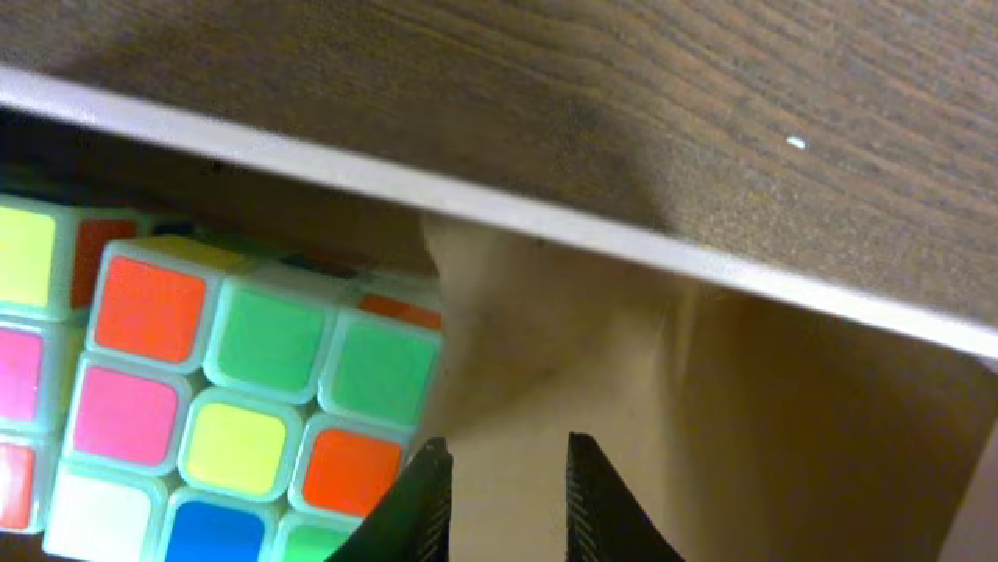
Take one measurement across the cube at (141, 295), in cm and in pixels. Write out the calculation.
True size: about 2.2 cm
Opposite edges: (99, 284), (212, 314)
Size in pixels = sqrt((212 - 99)^2 + (314 - 284)^2) = 117 px
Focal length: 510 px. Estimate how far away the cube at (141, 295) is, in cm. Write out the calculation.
Depth = focal length * true size / size in pixels = 510 * 2.2 / 117 = 9.6 cm
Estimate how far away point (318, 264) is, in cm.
13.1
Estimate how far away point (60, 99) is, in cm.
12.9
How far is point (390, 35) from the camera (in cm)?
13.3
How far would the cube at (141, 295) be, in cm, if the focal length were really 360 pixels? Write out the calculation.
Depth = focal length * true size / size in pixels = 360 * 2.2 / 117 = 6.8 cm
